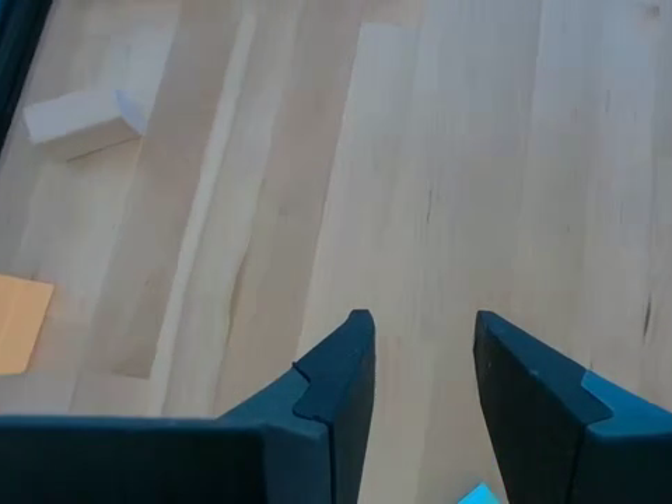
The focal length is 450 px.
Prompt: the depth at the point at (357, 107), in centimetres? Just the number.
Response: 34.7

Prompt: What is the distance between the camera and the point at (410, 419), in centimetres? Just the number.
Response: 29.5

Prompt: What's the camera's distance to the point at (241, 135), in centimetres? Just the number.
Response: 34.9

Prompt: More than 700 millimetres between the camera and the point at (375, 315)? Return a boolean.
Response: False

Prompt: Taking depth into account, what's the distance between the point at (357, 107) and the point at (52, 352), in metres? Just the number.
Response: 0.275

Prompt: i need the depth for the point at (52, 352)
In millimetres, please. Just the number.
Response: 325

